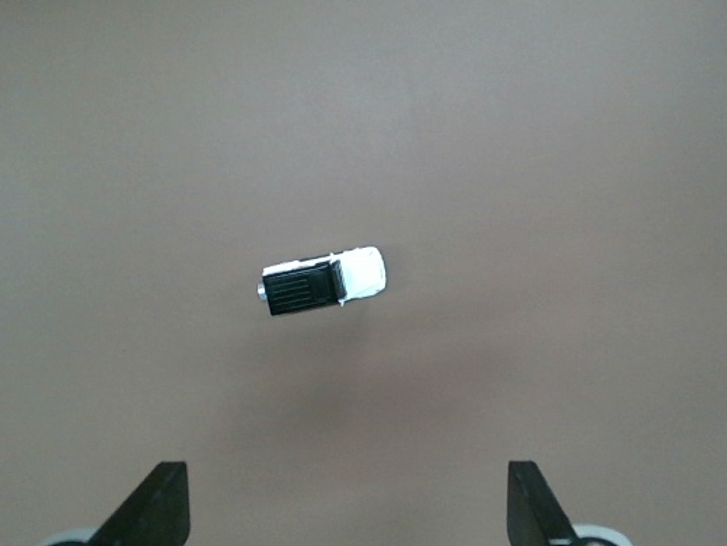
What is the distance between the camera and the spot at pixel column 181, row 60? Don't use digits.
fifty-seven centimetres
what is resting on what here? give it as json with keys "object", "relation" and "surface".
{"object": "toy car", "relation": "on", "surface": "plain flat surface"}
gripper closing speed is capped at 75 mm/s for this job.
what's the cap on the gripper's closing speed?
75 mm/s
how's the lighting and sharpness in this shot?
the light is soft and a bit dim, with a slightly grainy image and blurry shadows.
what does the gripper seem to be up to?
probably reaching to pick up a toy car
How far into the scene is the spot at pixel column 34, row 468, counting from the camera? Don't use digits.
sixty-four centimetres
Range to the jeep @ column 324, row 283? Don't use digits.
fifty-five centimetres
